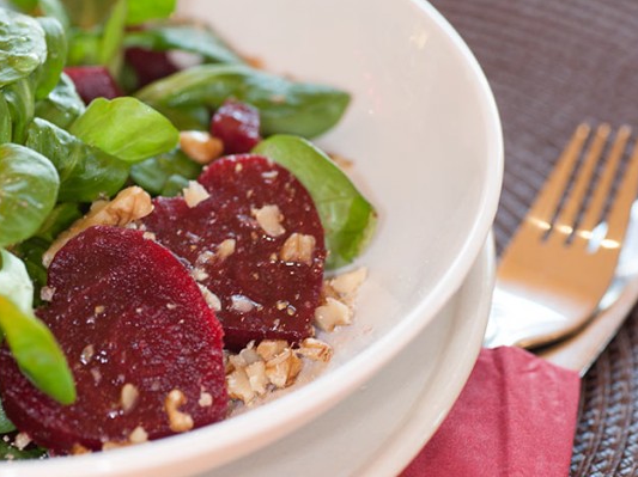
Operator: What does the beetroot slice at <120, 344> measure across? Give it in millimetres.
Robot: My estimate is 50 millimetres.
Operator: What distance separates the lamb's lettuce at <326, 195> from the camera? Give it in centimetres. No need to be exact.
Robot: The depth is 37 centimetres.
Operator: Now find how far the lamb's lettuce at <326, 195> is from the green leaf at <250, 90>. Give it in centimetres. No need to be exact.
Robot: Just about 5 centimetres.
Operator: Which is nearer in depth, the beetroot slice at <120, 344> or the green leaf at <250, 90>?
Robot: The beetroot slice sits closer.
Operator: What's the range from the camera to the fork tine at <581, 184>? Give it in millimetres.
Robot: I'd estimate 434 millimetres.
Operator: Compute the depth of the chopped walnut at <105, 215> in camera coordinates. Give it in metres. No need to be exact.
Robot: Roughly 0.35 metres.
